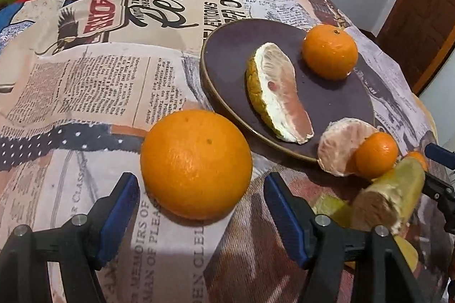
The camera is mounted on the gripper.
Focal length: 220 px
- Which of the big orange at x=194, y=157 or the fruit slice at x=270, y=75 could the wrist camera touch with a shorter straight move?
- The big orange
- Seen from the camera, which direction should I sweep my arm to get from the fruit slice at x=270, y=75 over to the peeled pomelo segment at x=343, y=136: left or right?
- Right
- Suppose two grippers wait at opposite side edges of the image. Which one, left or right, has the longer reach to the peeled pomelo segment at x=343, y=136?
- Left
- If a laser pointer's dot moved from the fruit slice at x=270, y=75 to the big orange at x=194, y=157 on a screen displaying this picture, would it travel right or left?
- Left
